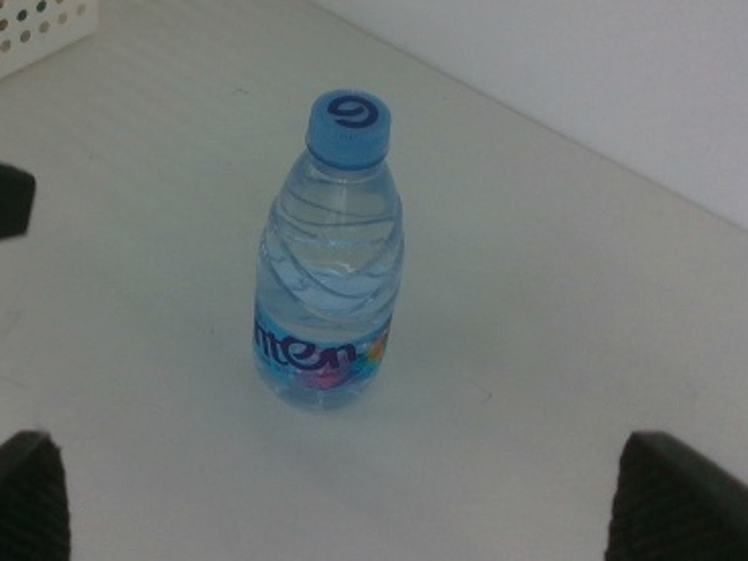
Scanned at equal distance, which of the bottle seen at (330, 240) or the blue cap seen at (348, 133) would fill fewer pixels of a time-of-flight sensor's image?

the blue cap

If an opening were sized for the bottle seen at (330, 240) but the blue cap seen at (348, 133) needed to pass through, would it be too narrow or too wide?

too wide

